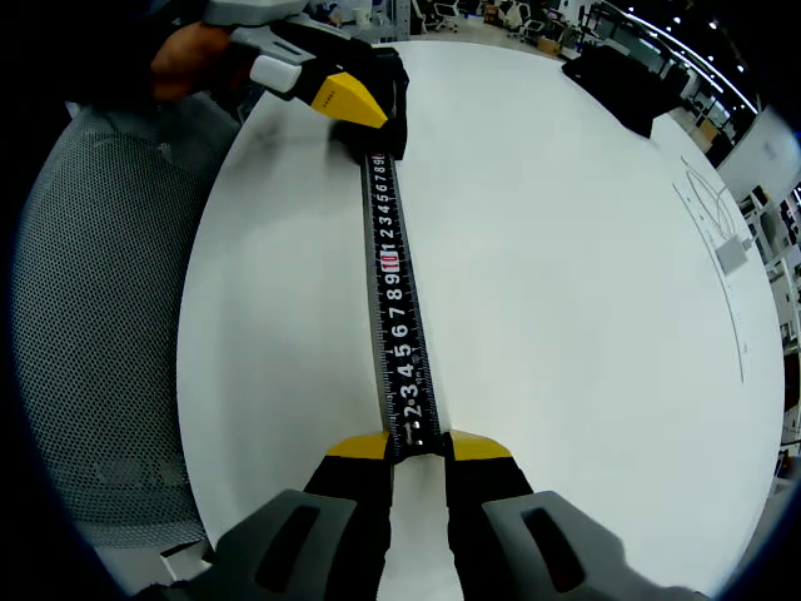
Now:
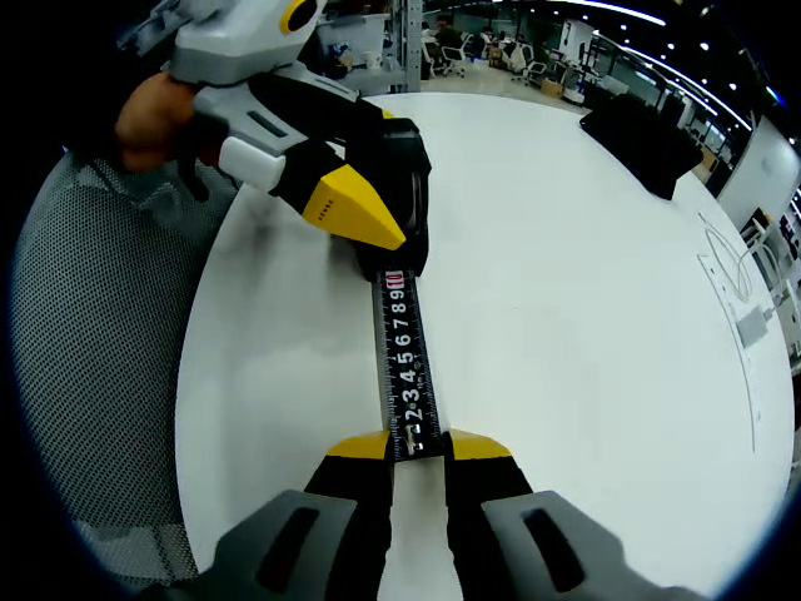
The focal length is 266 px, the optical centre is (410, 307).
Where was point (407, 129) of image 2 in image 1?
[389, 52]
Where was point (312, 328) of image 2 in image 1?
[313, 201]
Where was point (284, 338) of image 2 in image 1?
[288, 211]
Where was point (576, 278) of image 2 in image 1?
[542, 171]
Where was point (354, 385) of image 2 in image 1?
[347, 235]
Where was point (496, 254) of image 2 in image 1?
[469, 149]
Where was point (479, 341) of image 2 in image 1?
[454, 203]
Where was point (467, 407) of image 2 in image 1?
[444, 249]
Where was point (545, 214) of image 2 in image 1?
[516, 127]
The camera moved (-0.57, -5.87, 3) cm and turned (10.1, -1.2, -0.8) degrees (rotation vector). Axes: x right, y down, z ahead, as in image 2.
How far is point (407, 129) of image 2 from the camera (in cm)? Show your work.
In image 1: (389, 52)
Lens distortion: too large to triangulate
Depth: about 11.8 cm
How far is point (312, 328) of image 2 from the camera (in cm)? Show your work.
In image 1: (313, 201)
Lens distortion: too large to triangulate
Depth: about 15.3 cm
